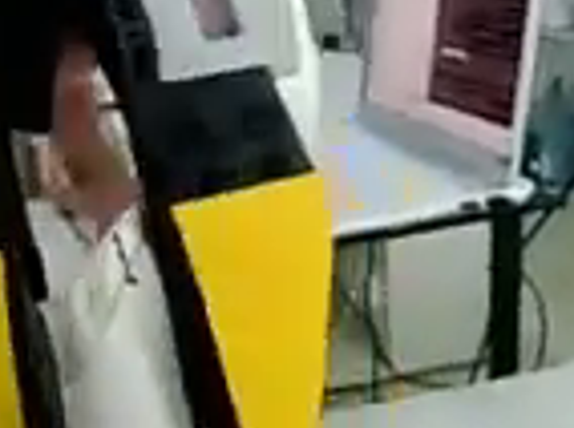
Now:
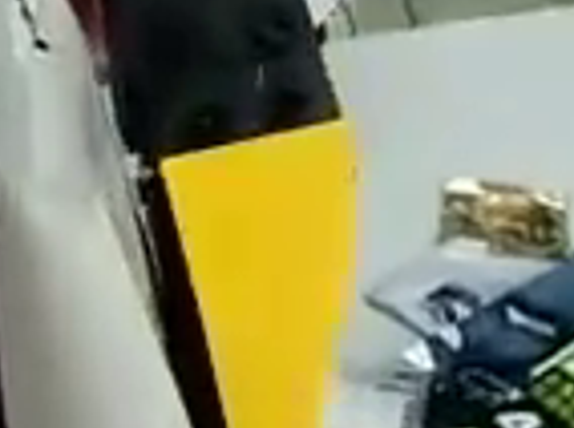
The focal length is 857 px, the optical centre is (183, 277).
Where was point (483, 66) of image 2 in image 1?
out of view
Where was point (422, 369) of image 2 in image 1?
out of view
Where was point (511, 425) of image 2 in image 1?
out of view
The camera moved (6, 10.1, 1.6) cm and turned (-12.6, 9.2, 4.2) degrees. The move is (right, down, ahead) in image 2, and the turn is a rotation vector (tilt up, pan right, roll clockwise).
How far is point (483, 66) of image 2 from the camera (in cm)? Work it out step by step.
In image 1: out of view, so can't triangulate
Depth ≈ 58.5 cm
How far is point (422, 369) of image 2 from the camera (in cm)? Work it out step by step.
In image 1: out of view, so can't triangulate
Depth ≈ 30.6 cm
